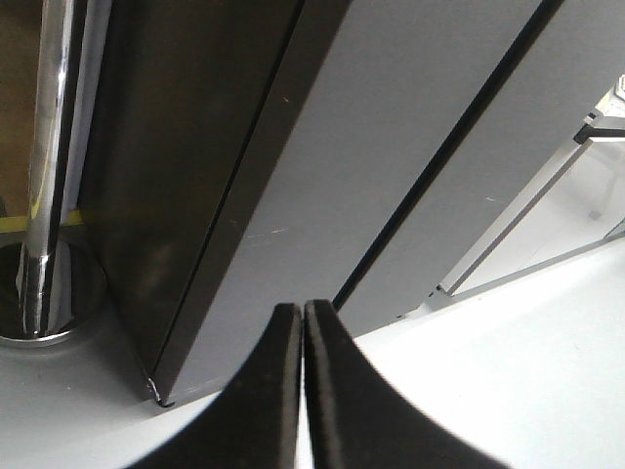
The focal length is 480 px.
<question>I want the depth gap: how far behind the spot at (170, 109) is the spot at (134, 272), in centimetres? No need to be exact. Don't use digits.</question>
<answer>Twenty-seven centimetres.</answer>
<question>I want the depth gap: how far behind the spot at (40, 418) is the spot at (426, 268), in centimetres? No need to be exact. Don't use digits.</question>
<answer>Twenty-seven centimetres.</answer>
<question>I want the depth gap: how far behind the spot at (531, 99) is the spot at (526, 355), in centimetres? No need to be exact. Don't use digits.</question>
<answer>Ninety centimetres.</answer>
<question>I need the actual distance from the spot at (40, 418) to the spot at (170, 109), not the on-screen one. (Unit: centimetres) No need to be exact. Don't use digits.</question>
<answer>Seventy-four centimetres.</answer>
